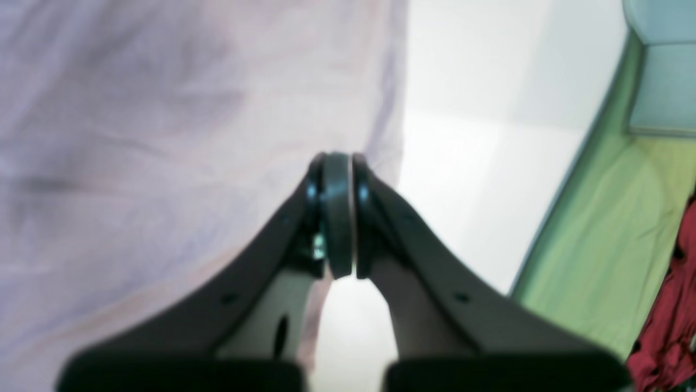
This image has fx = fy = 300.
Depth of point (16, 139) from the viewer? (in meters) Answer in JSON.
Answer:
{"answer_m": 0.113}
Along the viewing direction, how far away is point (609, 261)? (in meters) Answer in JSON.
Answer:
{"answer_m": 0.351}
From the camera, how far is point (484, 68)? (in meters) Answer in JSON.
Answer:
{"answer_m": 0.217}
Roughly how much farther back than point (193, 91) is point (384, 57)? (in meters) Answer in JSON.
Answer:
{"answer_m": 0.042}
